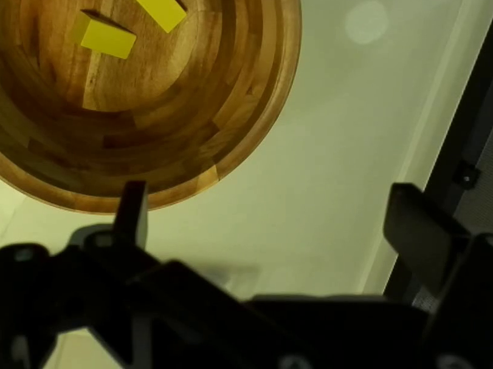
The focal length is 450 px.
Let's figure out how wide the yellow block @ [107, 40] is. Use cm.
About 3.0 centimetres across.
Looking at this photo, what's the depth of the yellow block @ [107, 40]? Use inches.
18.0 inches.
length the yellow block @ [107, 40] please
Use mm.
64 millimetres, roughly.
